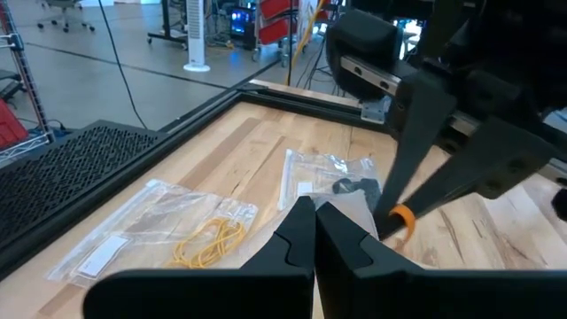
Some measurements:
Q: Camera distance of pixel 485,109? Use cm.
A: 14.1
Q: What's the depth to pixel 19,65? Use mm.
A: 868
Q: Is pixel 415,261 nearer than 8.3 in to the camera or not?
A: nope
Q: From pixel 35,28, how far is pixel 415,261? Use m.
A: 5.469
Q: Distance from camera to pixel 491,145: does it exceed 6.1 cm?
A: yep
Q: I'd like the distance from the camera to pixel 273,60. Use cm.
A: 380.8
